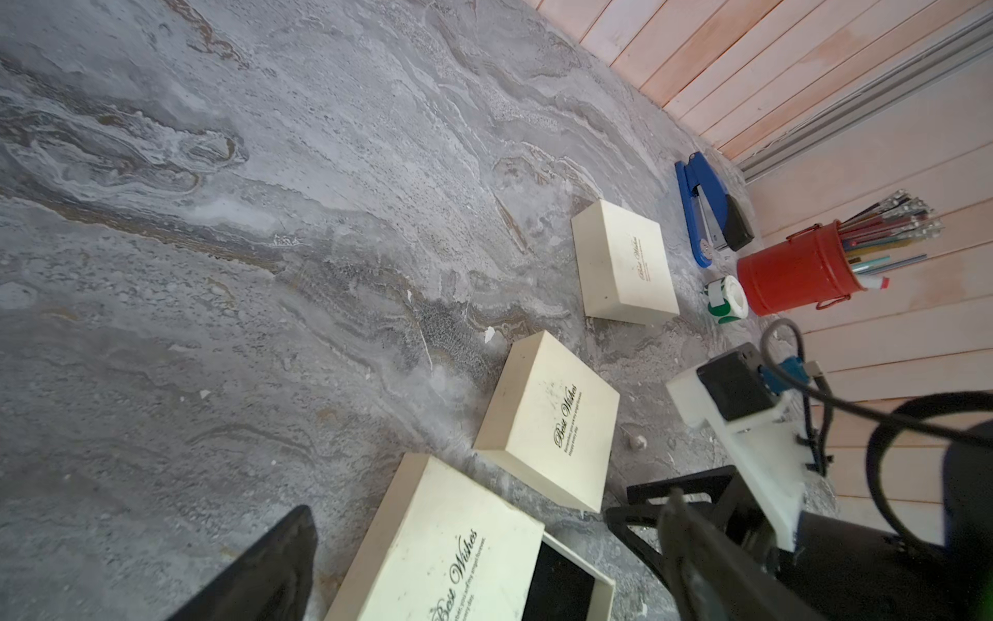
Test item: indicate whether the cream box at (456, 557) is located left or right of the gripper. Answer: I'd say left.
Vertical offset of the cream box at (456, 557) w.r.t. gripper axis, gripper frame. Give it in mm. Answer: Shift 75 millimetres down to line up.
What distance is the cream box at (456, 557) from the camera at? Give it in mm. Answer: Depth: 159 millimetres.
